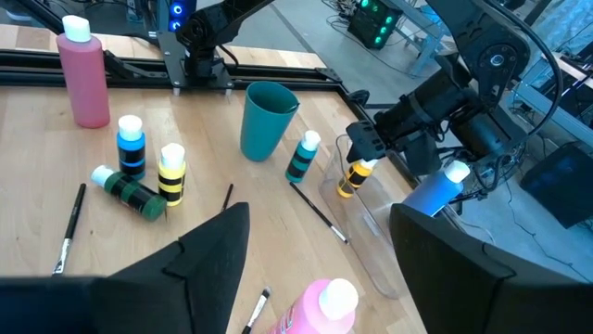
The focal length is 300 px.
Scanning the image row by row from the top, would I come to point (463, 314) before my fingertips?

nope

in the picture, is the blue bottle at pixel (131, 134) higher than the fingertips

yep

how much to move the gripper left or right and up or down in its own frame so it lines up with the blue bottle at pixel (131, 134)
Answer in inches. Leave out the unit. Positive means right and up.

-8.7, -1.7

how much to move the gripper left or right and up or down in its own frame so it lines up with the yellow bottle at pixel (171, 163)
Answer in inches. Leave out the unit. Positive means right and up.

-6.4, -2.9

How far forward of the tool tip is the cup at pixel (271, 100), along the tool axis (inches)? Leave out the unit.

16.8

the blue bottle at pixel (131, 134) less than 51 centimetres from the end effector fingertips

yep

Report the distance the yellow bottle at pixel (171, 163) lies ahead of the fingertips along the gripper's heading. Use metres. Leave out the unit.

0.252

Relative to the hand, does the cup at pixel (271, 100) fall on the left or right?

left

